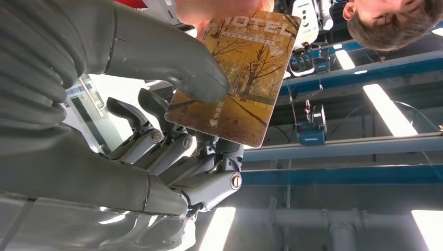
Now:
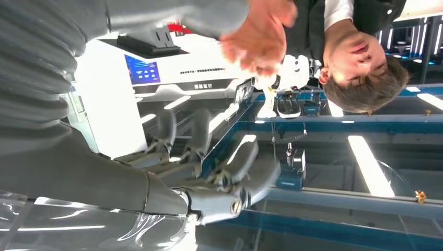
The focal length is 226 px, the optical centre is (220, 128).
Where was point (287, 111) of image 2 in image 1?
[301, 69]
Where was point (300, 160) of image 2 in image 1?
[320, 114]
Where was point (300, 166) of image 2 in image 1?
[321, 120]
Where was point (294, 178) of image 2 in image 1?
[316, 133]
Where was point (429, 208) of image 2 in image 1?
out of view
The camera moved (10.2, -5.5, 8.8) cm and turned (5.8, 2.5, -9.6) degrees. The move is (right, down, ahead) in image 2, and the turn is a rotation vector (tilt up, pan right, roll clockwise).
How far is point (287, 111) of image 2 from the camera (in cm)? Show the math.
In image 1: (301, 69)
Lens distortion: small
Without the rotation = (301, 69) rotated by (-5.8, -2.5, 9.6) degrees = (295, 106)
Shift in x = 295 − 287 = 8 px, too small to triangulate
Depth ≈ 204.5 cm
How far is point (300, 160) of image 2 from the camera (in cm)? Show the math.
In image 1: (320, 114)
Lens distortion: small
Without the rotation = (320, 114) rotated by (-5.8, -2.5, 9.6) degrees = (308, 153)
Shift in x = 308 − 300 = 8 px, too small to triangulate
Depth ≈ 207.7 cm
